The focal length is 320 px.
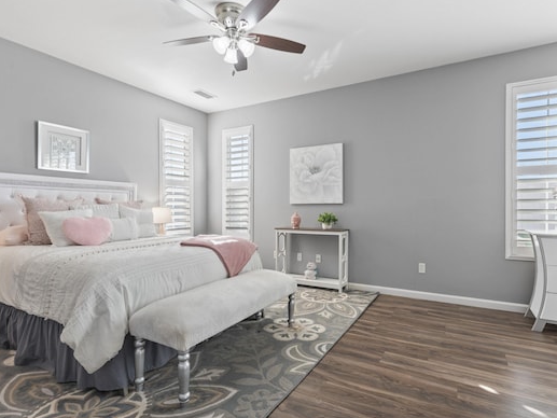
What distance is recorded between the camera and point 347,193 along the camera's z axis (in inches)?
172

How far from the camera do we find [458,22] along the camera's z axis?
9.32 feet

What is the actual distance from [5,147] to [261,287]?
9.67 ft

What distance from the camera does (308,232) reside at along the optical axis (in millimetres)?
4218

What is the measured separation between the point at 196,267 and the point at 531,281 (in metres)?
3.41

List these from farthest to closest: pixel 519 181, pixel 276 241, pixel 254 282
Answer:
pixel 276 241 → pixel 519 181 → pixel 254 282

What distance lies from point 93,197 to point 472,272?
14.8 ft

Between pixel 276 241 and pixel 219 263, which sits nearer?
pixel 219 263

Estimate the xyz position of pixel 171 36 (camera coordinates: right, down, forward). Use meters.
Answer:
(-1.04, -1.70, 3.18)

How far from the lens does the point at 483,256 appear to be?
348 cm

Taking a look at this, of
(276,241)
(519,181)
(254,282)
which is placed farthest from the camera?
(276,241)

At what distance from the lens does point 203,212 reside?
5.61m

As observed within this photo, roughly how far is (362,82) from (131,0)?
9.21 feet

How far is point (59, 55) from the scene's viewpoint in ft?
11.8

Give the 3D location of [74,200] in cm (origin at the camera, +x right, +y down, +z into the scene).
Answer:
(-216, -9, 347)

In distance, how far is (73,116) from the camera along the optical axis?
3808 mm

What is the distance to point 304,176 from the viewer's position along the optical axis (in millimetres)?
4666

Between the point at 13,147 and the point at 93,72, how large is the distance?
1.31 m

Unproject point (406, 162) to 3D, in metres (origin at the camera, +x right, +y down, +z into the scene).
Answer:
(1.62, -0.59, 3.95)

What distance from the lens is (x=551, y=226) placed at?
10.4ft

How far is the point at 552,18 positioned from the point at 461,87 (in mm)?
954

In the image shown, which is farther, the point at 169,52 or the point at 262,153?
the point at 262,153

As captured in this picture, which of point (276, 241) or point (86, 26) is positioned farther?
point (276, 241)
